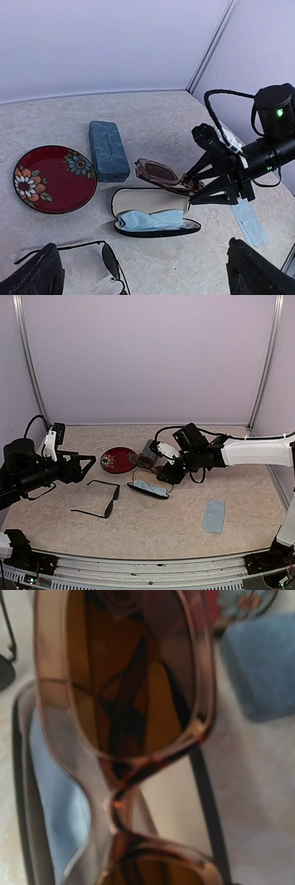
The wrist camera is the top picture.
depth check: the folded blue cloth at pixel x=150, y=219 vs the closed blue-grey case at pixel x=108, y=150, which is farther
the closed blue-grey case
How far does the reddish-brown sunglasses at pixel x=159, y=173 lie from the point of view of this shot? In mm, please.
324 mm
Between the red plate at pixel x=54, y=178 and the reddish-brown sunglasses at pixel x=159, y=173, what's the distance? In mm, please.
203 mm
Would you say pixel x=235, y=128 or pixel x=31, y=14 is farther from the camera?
pixel x=235, y=128
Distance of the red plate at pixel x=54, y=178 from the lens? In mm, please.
381 mm
